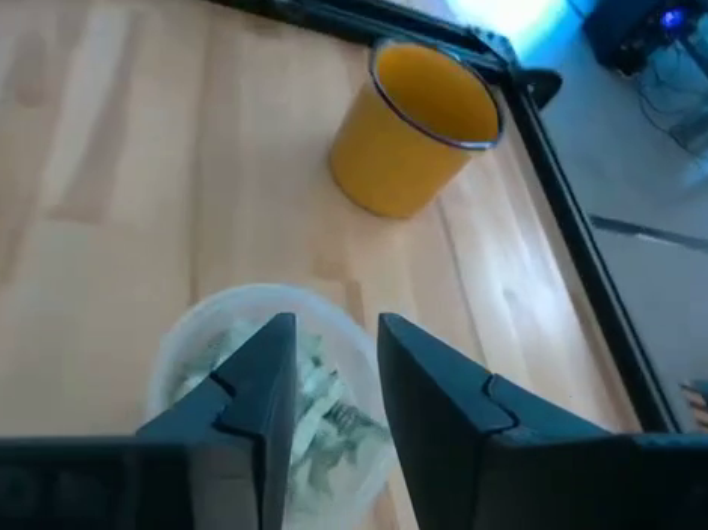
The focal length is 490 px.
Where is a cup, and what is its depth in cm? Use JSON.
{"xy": [413, 88], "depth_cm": 38.6}
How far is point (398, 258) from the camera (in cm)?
38.1
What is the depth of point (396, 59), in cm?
36.6
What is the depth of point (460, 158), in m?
0.34
